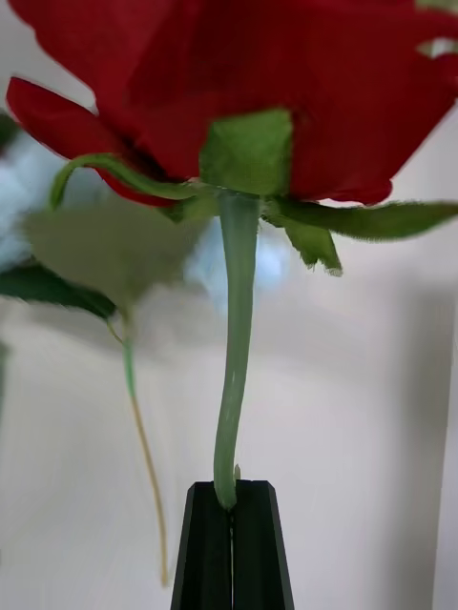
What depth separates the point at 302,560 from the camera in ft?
0.773

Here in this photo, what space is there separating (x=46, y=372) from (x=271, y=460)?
181mm

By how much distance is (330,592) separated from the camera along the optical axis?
0.756 ft

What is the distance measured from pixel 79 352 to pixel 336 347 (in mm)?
186

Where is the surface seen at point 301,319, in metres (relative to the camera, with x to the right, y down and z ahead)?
(0.050, 0.009, 0.243)

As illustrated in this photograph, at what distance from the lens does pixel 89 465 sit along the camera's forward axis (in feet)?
0.904

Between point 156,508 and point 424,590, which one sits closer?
point 424,590

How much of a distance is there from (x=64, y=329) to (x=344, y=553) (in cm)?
24.6

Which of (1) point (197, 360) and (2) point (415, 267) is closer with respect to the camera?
(2) point (415, 267)

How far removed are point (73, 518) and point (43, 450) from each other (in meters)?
0.055

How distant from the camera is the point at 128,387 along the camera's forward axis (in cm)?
27.1

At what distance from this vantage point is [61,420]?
28.3 cm

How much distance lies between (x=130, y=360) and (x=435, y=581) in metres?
0.233

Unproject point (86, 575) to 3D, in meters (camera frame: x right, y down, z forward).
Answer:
(-0.101, 0.198, 0.272)

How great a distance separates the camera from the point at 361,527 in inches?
8.98

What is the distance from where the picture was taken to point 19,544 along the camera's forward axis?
0.942ft

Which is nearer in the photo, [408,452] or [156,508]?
[408,452]

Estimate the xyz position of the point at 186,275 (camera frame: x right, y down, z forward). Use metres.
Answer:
(-0.026, -0.021, 0.264)

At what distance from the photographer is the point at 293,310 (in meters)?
0.245

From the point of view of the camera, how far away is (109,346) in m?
0.276
